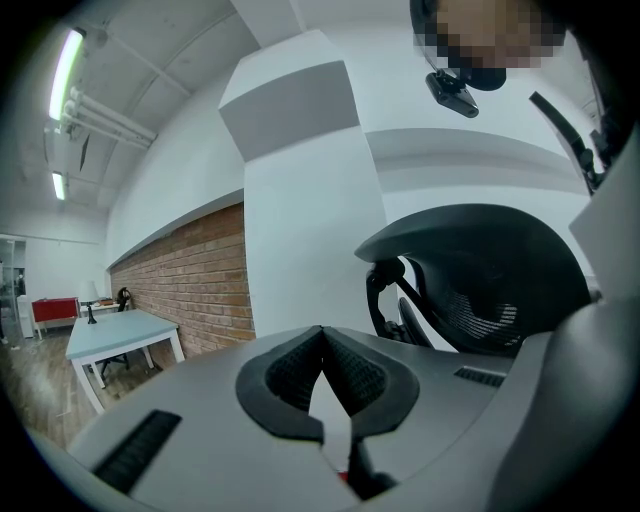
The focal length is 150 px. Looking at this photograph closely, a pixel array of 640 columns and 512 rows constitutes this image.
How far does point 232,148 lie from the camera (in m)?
0.55

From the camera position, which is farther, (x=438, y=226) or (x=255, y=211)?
(x=255, y=211)

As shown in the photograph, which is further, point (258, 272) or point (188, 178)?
point (188, 178)

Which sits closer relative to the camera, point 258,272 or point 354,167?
point 354,167

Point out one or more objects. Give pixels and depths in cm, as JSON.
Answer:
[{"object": "brick wall", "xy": [180, 275], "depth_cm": 80.3}]

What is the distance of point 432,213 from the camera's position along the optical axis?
0.07 meters

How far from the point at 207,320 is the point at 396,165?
1228mm

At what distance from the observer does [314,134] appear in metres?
0.39

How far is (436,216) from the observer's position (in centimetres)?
6.7

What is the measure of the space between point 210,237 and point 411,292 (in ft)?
2.98

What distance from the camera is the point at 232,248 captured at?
2.233 feet

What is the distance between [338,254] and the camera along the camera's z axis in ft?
1.17

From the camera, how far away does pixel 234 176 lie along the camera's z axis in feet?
1.76

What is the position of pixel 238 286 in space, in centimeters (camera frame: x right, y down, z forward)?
(-37.6, 16.3, 66.6)

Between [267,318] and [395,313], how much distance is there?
1.103 feet

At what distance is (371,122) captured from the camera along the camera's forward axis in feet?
1.22

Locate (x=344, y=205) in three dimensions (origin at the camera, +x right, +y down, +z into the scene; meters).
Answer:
(0.069, -0.117, 0.359)

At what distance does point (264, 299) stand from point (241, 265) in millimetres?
338
